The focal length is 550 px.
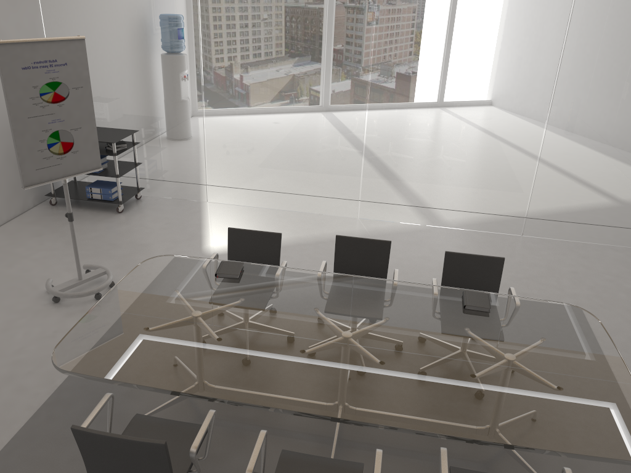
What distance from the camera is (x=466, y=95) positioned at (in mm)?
5721

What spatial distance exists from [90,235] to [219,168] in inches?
65.4

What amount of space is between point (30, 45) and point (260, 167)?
9.82 ft

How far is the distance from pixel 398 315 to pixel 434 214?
3209mm

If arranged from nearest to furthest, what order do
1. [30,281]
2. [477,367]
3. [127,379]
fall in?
[127,379] → [477,367] → [30,281]

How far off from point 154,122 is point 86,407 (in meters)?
3.86

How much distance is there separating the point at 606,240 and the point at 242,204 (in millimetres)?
4209

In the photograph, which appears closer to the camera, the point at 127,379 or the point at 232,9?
the point at 127,379

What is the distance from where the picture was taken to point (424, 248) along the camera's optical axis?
19.2 ft

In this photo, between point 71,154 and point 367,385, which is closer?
point 367,385

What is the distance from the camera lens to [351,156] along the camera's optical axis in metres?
6.21

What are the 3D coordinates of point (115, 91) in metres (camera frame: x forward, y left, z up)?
(6.39, 2.34, 1.70)

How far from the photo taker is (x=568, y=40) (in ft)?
17.5

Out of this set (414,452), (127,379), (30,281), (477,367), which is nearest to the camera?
(127,379)

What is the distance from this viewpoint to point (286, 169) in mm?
6416

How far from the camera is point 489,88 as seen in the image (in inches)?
223

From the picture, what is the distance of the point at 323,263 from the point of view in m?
4.05

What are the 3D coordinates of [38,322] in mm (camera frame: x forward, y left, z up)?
(4334, 2197, -682)

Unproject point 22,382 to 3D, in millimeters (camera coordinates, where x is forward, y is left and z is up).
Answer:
(3696, 1982, -990)

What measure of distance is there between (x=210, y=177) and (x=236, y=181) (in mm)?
334

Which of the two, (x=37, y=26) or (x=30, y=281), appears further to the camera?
(x=37, y=26)

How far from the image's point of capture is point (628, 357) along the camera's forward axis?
4235 mm

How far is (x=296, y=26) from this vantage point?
5736 millimetres
